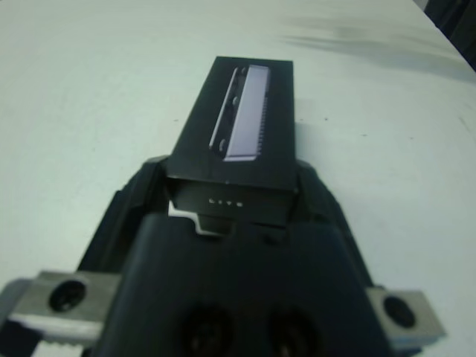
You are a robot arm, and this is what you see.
More than 2 cm wide: is that true of the box? Reply YES or NO. YES
How far off is the box from whoever took this picture? Answer in cm. 9.5 cm
